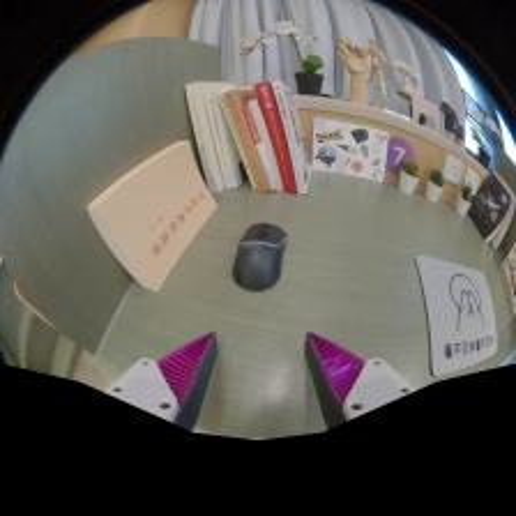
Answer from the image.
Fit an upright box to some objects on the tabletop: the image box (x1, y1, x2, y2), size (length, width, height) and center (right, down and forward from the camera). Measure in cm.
1. black computer mouse: [233, 223, 286, 290]; [9.1, 5.6, 3.8]; [0.5, -0.3, 26.0] cm

